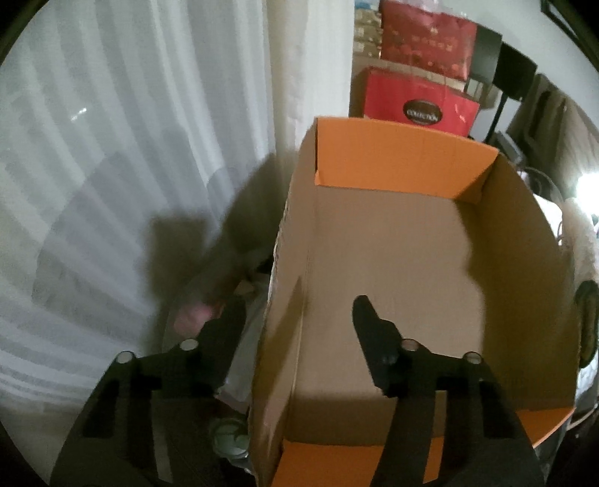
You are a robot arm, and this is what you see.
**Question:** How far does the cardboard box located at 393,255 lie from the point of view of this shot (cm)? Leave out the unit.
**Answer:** 22.2

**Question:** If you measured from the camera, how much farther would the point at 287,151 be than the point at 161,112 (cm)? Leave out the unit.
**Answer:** 15.4

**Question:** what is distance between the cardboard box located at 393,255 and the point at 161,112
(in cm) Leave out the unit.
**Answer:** 28.8

